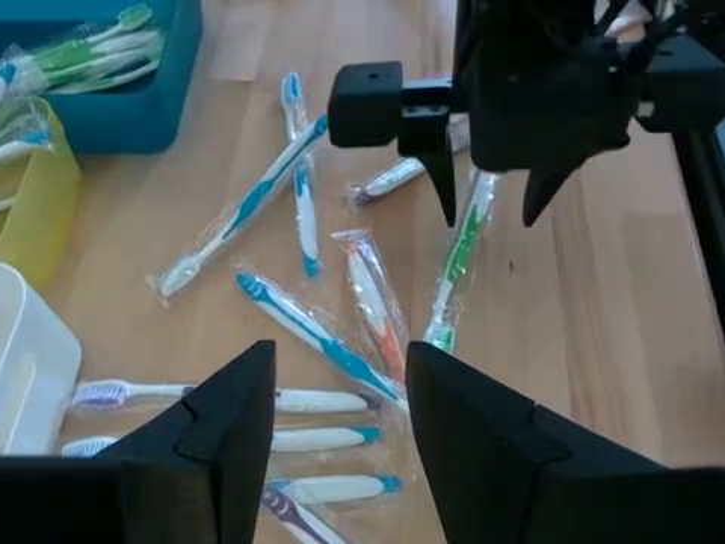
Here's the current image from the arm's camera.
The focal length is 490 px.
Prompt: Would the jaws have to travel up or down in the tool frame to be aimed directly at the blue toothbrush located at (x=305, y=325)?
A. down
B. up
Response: A

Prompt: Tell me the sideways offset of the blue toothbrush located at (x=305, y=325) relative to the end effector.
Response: left: 0.4 cm

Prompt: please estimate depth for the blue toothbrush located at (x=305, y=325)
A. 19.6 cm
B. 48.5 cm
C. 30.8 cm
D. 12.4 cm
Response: C

